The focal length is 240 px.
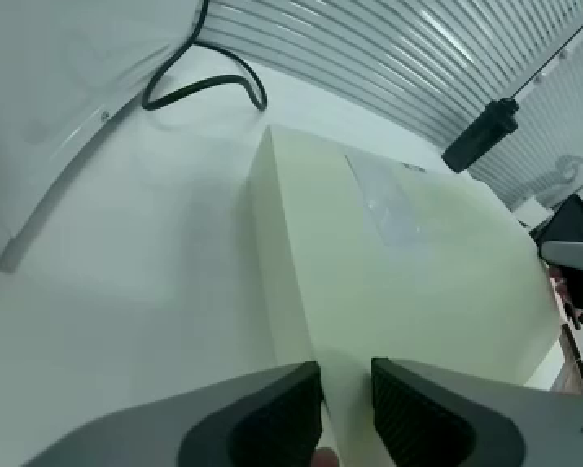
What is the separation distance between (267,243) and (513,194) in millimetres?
1173

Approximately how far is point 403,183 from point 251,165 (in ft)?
0.446

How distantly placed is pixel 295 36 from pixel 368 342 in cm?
47.3

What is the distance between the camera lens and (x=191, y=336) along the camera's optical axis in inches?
5.41

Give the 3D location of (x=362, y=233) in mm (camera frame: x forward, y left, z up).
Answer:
(139, -41, 0)

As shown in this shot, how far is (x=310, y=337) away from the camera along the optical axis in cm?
11.1

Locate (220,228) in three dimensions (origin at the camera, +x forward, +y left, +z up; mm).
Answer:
(186, 53, 4)

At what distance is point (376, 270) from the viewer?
0.129 m

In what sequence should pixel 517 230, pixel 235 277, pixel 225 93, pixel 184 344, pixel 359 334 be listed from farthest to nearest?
pixel 225 93
pixel 517 230
pixel 235 277
pixel 184 344
pixel 359 334

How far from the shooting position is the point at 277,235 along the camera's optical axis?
144mm

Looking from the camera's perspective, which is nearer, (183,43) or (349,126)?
(183,43)

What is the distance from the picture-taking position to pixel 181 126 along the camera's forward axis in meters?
0.228

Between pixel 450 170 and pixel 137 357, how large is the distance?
0.651m

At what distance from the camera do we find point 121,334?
0.122 meters

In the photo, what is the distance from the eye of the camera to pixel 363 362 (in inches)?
4.20

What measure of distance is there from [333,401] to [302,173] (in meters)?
0.128

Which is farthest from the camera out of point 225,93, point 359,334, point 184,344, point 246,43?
point 246,43

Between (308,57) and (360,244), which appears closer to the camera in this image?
(360,244)

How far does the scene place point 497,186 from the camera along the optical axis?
0.740 meters

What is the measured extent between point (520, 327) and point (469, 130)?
51.3cm

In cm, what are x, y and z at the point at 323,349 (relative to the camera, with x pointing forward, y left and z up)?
(10.8, -1.4, -5.4)

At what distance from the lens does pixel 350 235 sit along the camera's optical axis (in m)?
0.137

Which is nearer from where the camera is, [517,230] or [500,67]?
[517,230]
